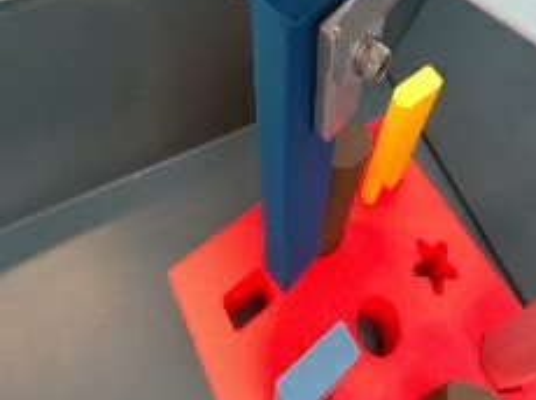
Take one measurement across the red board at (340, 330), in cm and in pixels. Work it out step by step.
Real size ~ 23.7 cm
Endpoints: (211, 381), (493, 271)
Apparent size = sqrt((493 - 211)**2 + (381 - 271)**2) = 303 px
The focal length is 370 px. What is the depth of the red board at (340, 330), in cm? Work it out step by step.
Distance = focal length * real size / apparent size = 370 * 23.7 / 303 = 28.9 cm
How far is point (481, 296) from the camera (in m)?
0.296
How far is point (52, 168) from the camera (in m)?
0.337
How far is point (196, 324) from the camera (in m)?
0.271
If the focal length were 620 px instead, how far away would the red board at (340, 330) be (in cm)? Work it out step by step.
Distance = focal length * real size / apparent size = 620 * 23.7 / 303 = 48.5 cm
